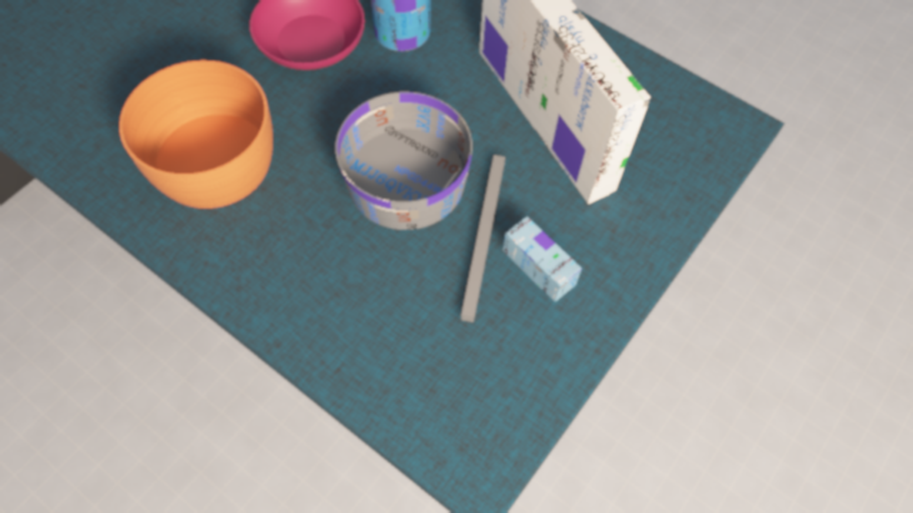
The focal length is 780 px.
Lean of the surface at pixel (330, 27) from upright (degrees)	89
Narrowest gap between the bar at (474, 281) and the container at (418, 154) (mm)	24
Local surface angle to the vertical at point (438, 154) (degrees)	90
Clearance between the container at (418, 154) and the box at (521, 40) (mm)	88
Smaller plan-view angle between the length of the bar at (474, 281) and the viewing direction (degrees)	8
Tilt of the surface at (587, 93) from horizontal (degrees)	90
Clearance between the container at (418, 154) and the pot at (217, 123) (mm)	70
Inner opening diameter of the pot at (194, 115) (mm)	138
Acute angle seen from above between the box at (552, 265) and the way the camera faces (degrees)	44
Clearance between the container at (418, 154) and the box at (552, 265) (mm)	66
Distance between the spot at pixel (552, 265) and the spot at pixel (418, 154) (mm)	202
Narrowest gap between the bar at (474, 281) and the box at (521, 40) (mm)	53
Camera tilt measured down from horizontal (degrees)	62
